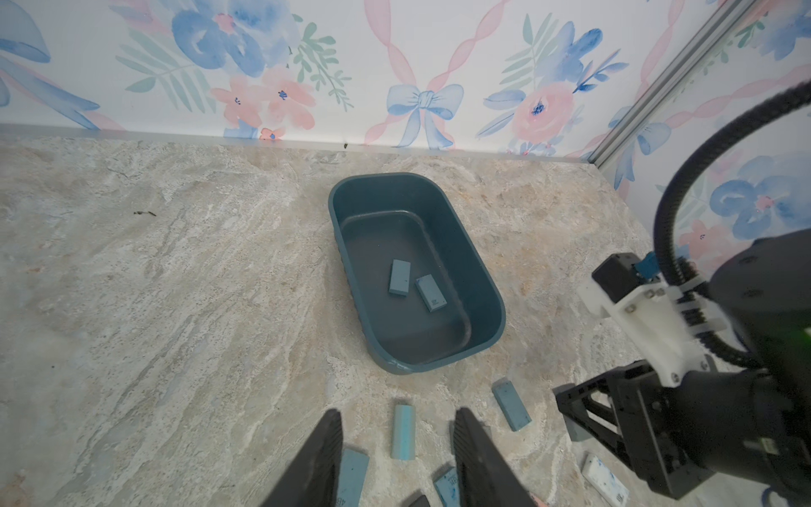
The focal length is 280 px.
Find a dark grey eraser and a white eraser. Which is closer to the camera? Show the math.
Dark grey eraser: pixel (401, 268), depth ≈ 37.7 cm
White eraser: pixel (598, 474), depth ≈ 30.7 cm
Compare the depths: 30.7 < 37.7
Closer to the camera: white eraser
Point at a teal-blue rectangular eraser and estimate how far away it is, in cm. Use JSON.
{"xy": [508, 398], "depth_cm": 32.6}
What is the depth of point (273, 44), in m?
0.390
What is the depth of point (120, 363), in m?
0.263
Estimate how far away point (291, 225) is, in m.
0.386
